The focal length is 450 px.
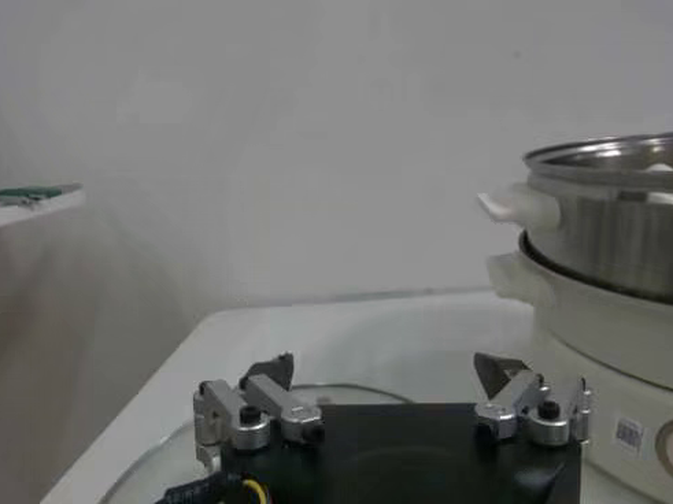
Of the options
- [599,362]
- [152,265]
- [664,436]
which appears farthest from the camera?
[152,265]

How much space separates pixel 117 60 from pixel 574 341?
65.8 centimetres

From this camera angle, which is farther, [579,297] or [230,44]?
[230,44]

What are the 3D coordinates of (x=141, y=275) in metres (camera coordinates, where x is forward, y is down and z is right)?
(0.725, 0.038, -0.306)

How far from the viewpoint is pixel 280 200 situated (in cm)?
66.4

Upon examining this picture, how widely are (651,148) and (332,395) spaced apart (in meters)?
0.382

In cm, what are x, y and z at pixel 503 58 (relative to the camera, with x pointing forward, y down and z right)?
(57.4, -25.2, 21.8)

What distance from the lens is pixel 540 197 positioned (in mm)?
295

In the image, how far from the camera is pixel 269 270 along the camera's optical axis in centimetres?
69.7

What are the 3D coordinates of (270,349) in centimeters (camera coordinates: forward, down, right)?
(56.4, 12.2, -8.1)

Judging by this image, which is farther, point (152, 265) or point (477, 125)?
point (152, 265)

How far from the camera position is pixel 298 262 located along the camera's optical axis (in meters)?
0.688

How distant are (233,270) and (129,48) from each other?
0.338m

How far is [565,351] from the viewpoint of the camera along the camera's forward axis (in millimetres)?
298

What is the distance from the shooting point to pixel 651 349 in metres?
0.240

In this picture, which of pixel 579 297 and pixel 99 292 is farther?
pixel 99 292

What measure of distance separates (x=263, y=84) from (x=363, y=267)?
29.4 centimetres

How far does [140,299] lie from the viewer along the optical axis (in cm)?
73.8

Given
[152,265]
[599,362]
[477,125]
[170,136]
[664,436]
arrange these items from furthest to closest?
[152,265] → [170,136] → [477,125] → [599,362] → [664,436]

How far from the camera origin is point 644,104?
0.568 metres

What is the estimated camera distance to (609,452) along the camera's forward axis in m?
0.275

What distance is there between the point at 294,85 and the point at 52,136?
36.5 centimetres

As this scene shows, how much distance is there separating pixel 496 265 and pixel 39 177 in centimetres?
68.1
